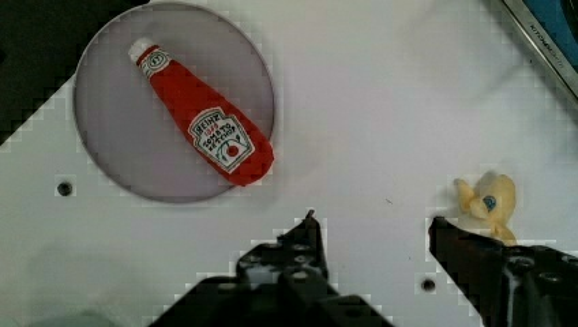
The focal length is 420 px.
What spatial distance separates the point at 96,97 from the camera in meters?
0.500

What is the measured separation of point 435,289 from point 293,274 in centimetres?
46.5

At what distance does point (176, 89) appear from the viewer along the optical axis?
1.492 feet

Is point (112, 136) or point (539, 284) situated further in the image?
point (112, 136)

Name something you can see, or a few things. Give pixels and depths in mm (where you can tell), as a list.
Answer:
- plate [109, 136]: 504 mm
- toaster oven [545, 41]
- peeled banana [488, 203]: 526 mm
- ketchup [202, 115]

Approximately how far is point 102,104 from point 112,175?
0.085 metres

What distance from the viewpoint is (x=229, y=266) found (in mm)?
517

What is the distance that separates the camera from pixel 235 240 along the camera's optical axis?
0.518 meters

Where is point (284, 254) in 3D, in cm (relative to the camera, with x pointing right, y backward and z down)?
(-0.3, -12.8, 2.9)

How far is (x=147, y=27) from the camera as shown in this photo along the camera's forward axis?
0.508 metres

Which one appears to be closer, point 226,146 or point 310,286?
point 310,286

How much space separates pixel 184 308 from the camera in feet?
0.313

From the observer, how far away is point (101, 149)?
505 millimetres

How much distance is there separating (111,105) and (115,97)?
0.036 ft

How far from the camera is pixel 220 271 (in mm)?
517

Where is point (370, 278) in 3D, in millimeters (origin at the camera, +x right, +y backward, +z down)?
(92, -520, 148)

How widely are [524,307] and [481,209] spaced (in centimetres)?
43.8
